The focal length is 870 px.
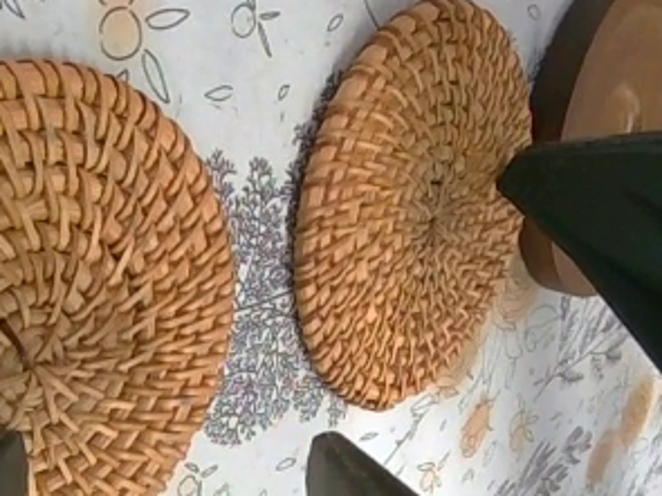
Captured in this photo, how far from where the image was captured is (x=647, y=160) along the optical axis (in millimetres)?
228

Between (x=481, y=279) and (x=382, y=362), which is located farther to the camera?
(x=481, y=279)

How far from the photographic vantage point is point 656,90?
0.339 meters

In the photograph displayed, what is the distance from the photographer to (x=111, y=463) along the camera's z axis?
16.0 cm

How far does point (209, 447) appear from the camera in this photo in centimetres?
19.4

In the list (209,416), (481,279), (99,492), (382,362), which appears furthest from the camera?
(481,279)

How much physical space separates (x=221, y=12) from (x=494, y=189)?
118mm

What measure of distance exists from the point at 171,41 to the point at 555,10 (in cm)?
15.6

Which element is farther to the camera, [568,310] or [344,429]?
[568,310]

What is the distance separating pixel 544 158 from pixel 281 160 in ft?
0.281

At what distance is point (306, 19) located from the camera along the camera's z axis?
0.626ft

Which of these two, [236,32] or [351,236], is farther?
[351,236]

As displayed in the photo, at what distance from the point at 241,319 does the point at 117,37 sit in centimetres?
6.9

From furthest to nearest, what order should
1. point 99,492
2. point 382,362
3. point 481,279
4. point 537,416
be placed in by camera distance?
1. point 537,416
2. point 481,279
3. point 382,362
4. point 99,492

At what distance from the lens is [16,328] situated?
0.138 meters

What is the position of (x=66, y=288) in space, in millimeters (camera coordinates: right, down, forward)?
(-45, 7, 145)

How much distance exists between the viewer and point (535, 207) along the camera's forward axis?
0.253 meters

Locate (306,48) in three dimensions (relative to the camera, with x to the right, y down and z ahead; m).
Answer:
(-0.006, -0.042, 0.193)

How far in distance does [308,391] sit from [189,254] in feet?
0.221

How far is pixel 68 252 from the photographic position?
0.144m

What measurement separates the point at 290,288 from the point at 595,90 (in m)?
0.142

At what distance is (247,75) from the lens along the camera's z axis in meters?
0.180

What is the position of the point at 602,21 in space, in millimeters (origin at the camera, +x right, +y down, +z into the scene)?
(80, -67, 287)
